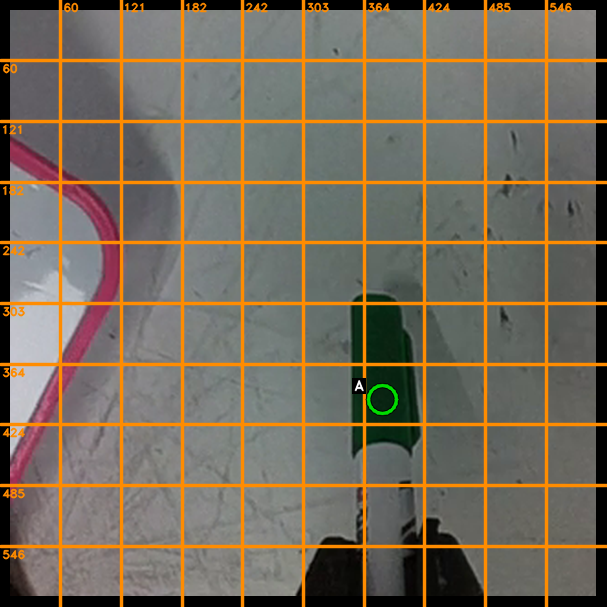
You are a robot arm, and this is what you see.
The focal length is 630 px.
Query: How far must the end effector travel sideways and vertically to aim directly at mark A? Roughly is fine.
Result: 3 millimetres left and 13 millimetres up
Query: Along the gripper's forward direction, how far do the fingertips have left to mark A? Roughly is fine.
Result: 28 millimetres
